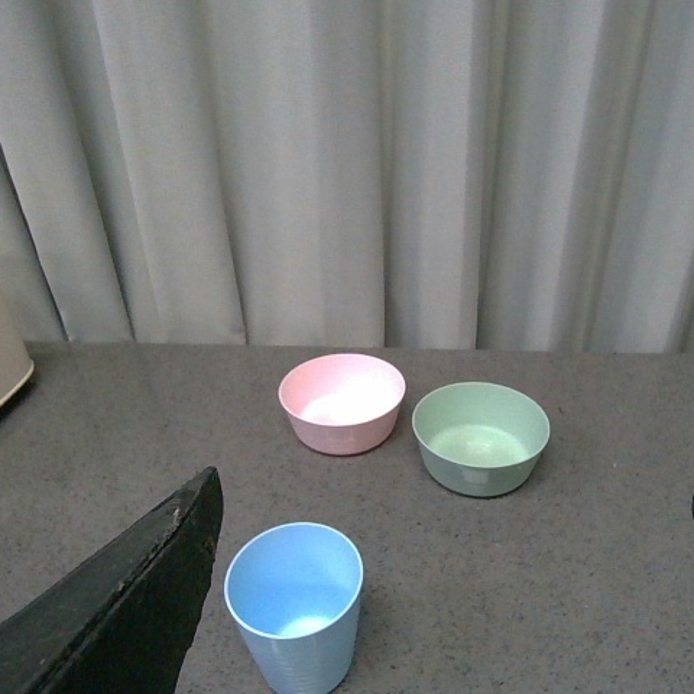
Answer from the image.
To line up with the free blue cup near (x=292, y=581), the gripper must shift left.
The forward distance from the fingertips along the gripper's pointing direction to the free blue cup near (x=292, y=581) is 17 cm.
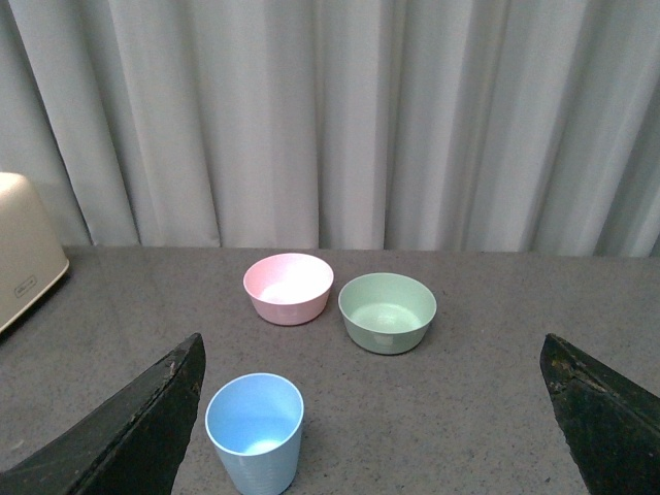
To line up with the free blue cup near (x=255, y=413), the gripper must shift left.
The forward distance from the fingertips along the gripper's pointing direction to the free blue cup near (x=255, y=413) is 17 cm.
